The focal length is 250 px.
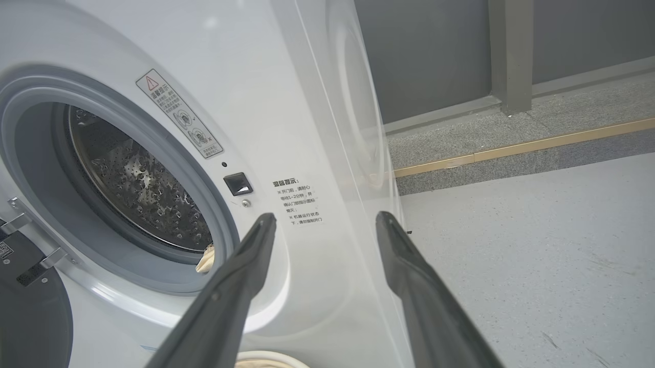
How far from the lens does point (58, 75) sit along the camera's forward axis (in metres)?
0.222

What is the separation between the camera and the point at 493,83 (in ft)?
3.458

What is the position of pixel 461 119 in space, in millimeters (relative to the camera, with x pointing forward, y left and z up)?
(1103, -596, 373)

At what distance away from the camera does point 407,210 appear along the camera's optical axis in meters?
0.914

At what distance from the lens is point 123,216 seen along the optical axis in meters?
0.480

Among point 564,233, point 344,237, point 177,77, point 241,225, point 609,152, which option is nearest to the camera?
point 177,77

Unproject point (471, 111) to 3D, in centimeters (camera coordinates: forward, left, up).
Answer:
(109.8, -63.6, 40.6)

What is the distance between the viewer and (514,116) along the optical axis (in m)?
0.962

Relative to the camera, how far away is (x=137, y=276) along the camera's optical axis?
42.4 cm

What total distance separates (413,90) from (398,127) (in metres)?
0.172

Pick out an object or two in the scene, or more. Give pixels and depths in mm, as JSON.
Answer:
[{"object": "yellow floor strip", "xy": [537, 145], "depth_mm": 793}, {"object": "dark wall", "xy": [435, 46], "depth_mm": 1035}]

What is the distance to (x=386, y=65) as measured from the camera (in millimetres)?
1109

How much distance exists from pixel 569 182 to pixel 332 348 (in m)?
0.891

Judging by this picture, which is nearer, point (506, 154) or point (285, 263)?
point (285, 263)

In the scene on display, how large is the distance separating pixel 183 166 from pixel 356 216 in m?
0.177

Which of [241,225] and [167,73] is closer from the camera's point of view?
[167,73]

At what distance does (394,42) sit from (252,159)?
3.668 ft

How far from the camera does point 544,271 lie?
57.7 cm
